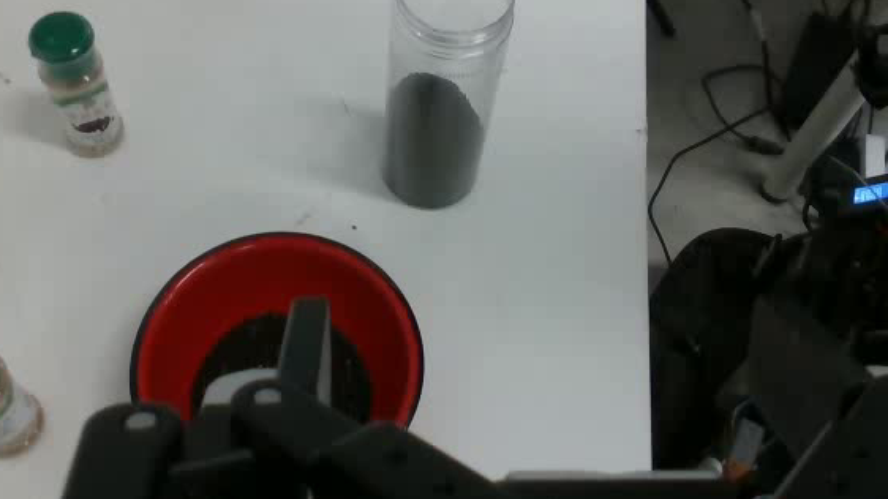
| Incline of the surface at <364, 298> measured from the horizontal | 69° |
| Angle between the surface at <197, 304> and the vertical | 25° |
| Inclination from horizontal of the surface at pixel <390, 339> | 70° |
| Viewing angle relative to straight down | 26° |
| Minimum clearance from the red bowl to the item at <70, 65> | 129 mm |
